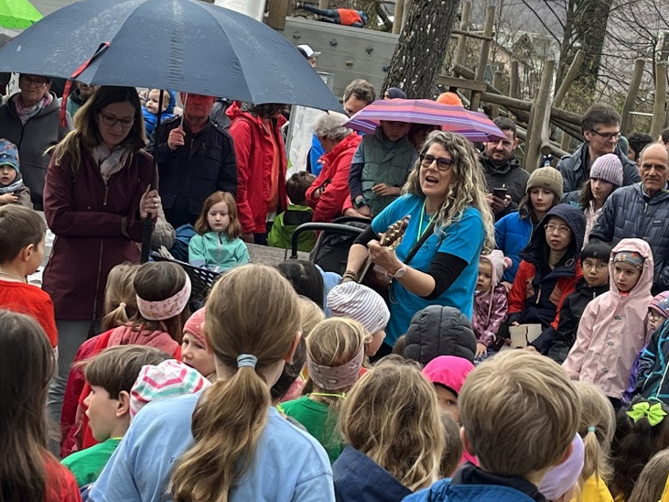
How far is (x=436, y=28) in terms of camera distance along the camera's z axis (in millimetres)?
12594

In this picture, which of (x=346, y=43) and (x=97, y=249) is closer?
(x=97, y=249)

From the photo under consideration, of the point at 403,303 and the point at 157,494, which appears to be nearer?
the point at 157,494

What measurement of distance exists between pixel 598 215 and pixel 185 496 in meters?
6.01

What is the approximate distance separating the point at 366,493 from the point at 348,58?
1527cm

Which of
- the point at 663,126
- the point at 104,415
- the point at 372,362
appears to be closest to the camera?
the point at 104,415

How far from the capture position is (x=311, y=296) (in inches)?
222

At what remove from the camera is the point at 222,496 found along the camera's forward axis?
2.81 meters

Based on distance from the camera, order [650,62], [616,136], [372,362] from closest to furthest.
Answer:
[372,362], [616,136], [650,62]

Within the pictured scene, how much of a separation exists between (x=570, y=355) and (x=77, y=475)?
14.3 ft

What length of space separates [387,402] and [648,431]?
246 cm

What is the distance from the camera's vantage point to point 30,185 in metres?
9.41

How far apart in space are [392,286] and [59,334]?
191cm

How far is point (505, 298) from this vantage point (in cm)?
861

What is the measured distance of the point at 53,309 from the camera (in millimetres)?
5991

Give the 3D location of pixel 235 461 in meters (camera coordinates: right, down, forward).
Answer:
(-0.23, 0.49, 2.85)

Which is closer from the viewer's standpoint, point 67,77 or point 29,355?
point 29,355

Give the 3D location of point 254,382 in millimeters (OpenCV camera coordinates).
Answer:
(-188, 310, 2853)

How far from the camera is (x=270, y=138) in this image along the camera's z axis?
902 centimetres

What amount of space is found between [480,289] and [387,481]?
5267 millimetres

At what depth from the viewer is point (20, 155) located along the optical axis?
31.0 feet

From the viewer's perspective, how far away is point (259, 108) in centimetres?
885

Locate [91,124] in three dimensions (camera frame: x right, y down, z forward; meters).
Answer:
(-1.28, -0.67, 6.41)
